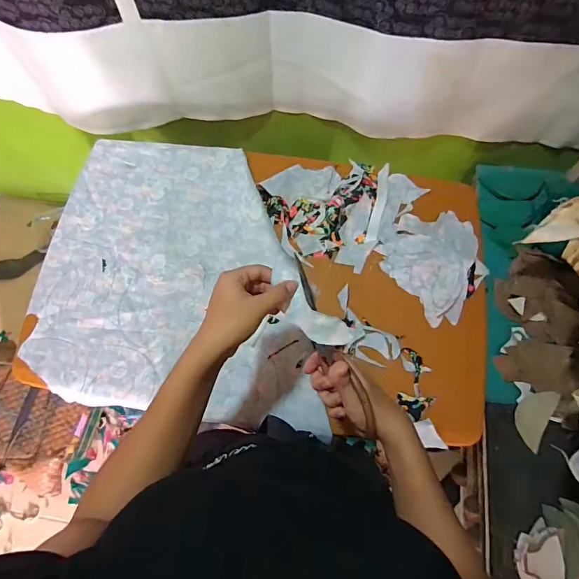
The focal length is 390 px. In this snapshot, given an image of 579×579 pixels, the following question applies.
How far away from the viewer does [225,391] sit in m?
0.598

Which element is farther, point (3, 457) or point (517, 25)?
point (3, 457)

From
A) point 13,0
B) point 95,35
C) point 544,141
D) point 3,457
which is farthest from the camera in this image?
point 3,457

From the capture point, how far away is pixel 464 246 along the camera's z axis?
684 millimetres

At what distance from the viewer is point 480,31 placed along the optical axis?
641mm

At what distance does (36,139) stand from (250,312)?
4.326 feet

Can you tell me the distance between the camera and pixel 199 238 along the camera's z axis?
2.237ft

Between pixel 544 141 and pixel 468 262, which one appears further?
pixel 544 141

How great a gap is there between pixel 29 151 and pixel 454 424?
4.948ft

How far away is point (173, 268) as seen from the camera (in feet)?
2.159

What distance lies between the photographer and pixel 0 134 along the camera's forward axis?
1.243 m

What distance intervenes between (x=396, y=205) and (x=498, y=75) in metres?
0.300

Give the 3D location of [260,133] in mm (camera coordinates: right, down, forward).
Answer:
(-71, -381, 962)

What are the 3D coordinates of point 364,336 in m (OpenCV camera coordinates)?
(0.122, 0.077, 0.637)

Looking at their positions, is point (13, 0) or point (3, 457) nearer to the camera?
point (13, 0)

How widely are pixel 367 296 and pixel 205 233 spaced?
0.302 metres

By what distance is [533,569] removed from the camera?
59.6 cm

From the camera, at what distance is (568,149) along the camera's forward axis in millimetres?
853

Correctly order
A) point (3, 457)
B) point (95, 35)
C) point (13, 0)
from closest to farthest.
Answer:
1. point (13, 0)
2. point (95, 35)
3. point (3, 457)

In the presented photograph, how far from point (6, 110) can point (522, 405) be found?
155.6 centimetres

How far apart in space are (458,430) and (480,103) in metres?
0.616

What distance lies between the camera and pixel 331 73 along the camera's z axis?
2.563ft

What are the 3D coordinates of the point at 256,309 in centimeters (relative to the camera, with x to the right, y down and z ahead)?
(-3.3, 2.0, 39.2)
